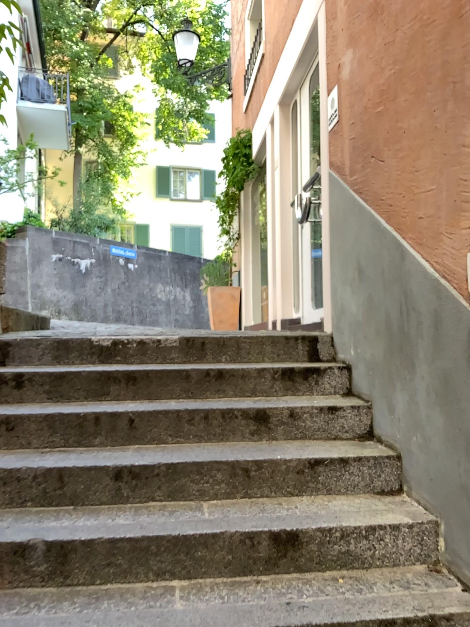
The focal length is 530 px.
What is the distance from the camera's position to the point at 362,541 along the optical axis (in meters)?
1.85

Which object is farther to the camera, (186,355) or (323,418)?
(186,355)

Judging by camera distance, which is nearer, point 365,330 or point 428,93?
point 428,93

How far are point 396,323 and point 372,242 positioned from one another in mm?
465

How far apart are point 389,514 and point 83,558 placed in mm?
1073

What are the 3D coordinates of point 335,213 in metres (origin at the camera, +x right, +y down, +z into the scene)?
(0.58, -0.57, 3.07)

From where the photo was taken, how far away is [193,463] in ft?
7.06

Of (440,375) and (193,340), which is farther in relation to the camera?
(193,340)

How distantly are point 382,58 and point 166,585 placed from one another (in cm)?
230

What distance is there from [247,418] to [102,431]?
659 millimetres

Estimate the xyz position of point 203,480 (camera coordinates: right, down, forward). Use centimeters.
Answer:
(-13, 68, 212)

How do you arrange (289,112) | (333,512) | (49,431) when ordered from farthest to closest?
(289,112), (49,431), (333,512)

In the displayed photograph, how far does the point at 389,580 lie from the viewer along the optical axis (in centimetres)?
174

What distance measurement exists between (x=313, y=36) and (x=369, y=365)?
2245mm

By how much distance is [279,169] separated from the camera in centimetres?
471

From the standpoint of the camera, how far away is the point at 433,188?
191 centimetres

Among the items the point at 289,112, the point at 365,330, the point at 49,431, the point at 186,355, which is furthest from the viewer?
the point at 289,112

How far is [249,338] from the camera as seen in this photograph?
3.09 metres

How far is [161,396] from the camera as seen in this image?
2.58m

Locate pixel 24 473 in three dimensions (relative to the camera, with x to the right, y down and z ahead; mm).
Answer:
(-841, 640, 2094)

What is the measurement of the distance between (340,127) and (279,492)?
6.58ft

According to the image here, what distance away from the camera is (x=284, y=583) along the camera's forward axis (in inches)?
67.4

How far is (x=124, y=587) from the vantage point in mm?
1687
